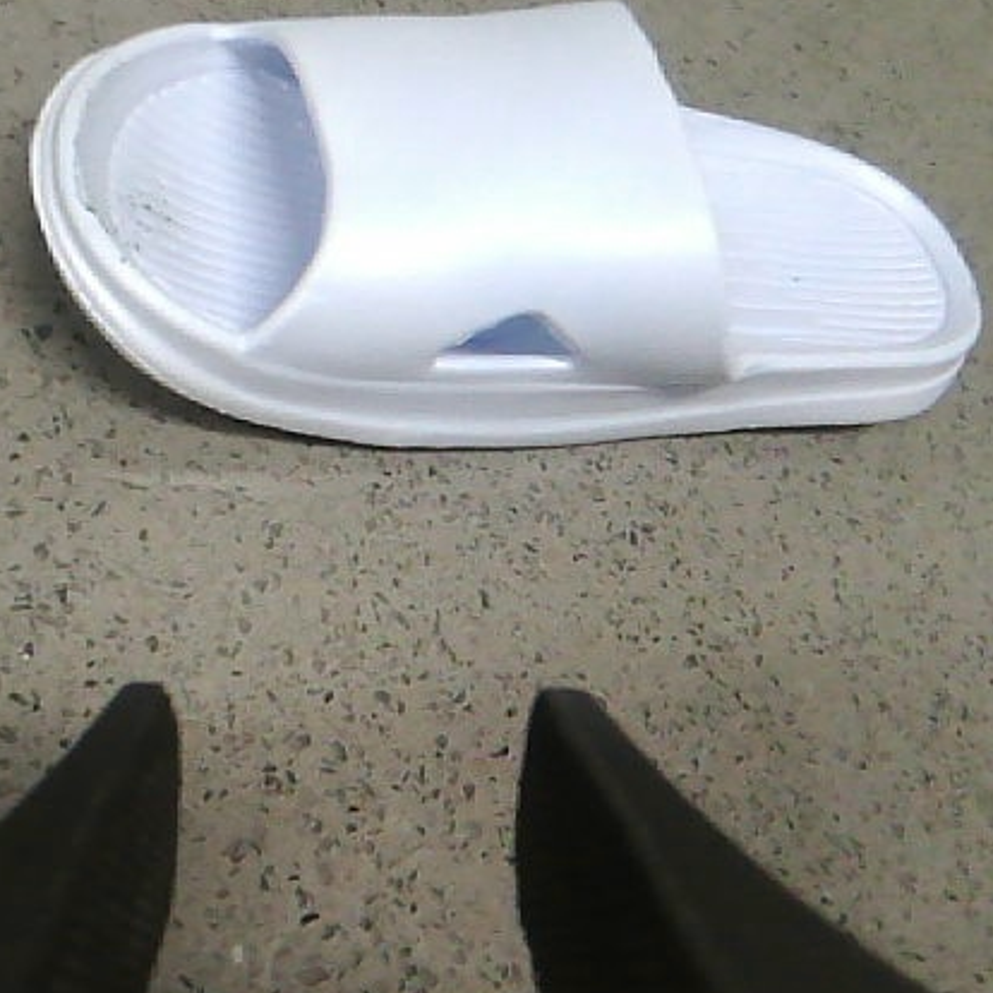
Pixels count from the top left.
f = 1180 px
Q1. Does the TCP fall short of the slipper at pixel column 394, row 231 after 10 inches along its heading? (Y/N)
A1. N

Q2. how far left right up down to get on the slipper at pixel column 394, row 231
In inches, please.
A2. 0.3 right, then 1.2 up

